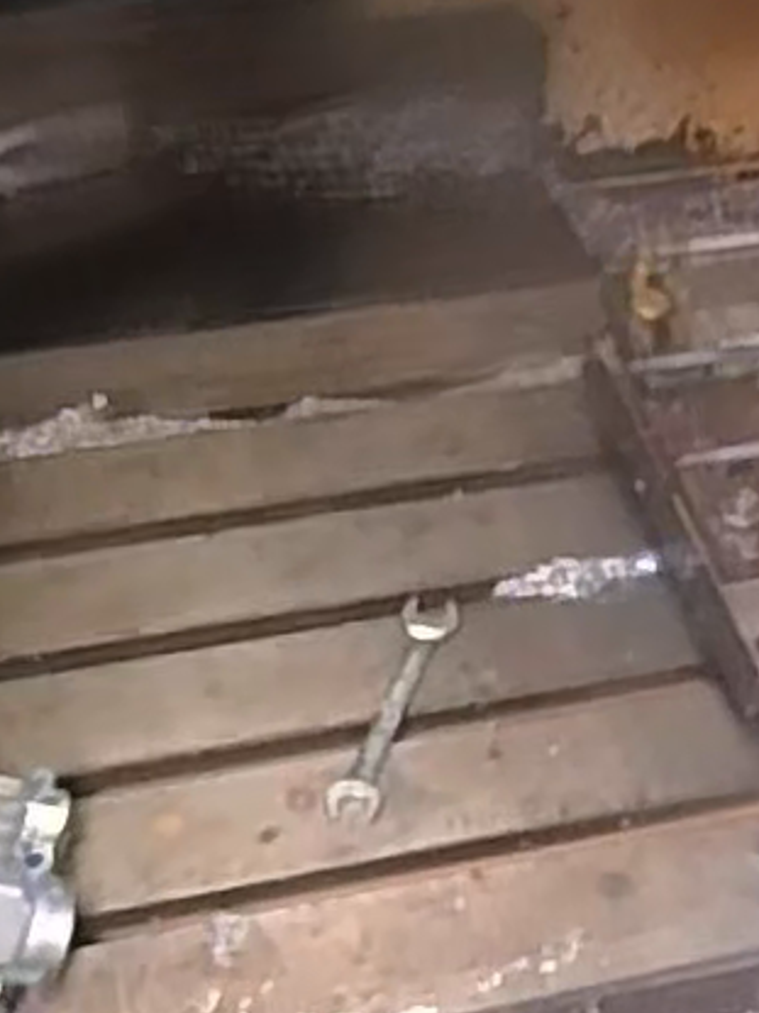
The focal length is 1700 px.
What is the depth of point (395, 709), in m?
1.05
